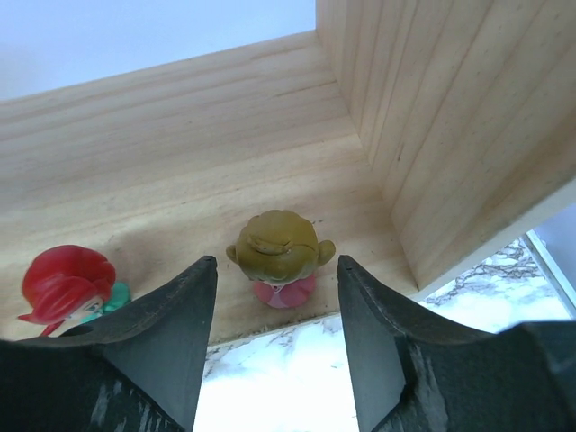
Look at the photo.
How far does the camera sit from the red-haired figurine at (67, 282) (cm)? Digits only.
14.5
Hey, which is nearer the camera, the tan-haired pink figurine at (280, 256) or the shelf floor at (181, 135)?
tan-haired pink figurine
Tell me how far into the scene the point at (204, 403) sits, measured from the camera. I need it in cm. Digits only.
35.9
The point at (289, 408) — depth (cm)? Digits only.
35.2
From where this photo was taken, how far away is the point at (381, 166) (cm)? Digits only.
19.1
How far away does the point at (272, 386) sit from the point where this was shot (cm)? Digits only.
36.1
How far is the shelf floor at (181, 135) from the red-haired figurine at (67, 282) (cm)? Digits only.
11.8
